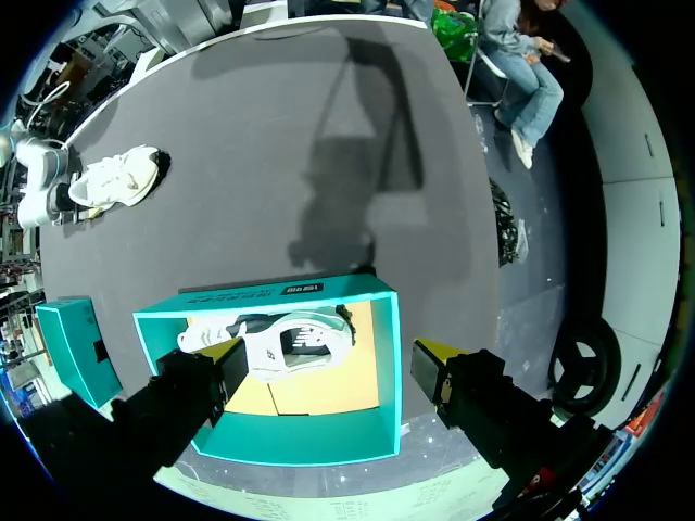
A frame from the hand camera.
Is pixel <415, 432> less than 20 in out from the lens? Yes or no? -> No
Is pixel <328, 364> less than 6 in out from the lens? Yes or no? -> No
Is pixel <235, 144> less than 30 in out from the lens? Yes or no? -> Yes
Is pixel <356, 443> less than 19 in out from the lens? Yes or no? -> Yes
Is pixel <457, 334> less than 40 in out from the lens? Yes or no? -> Yes
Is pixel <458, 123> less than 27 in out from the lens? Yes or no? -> Yes
